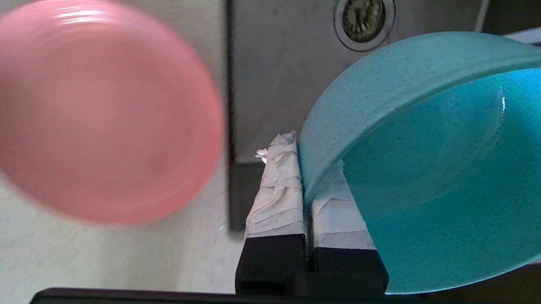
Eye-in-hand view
Prompt: Say whether the surface at (379, 39) sits closer to the lens than the surface at (82, 98) does. Write 1 for yes and 0 for no.
Response: 0

Prompt: I'm wondering how far the surface at (125, 36) is from the surface at (379, 39).
Response: about 43.8 centimetres

Prompt: How far does the surface at (99, 57) lie from the point of view of this shot?
Response: about 24.8 centimetres

Prompt: What's the camera depth reading for the surface at (391, 30)?
Response: about 50.8 centimetres

Prompt: Looking at this photo, what's the depth of the surface at (125, 36)?
Response: about 24.6 centimetres

Prompt: The surface at (237, 28) or the surface at (494, 184): which one is farther away from the camera?
Response: the surface at (237, 28)

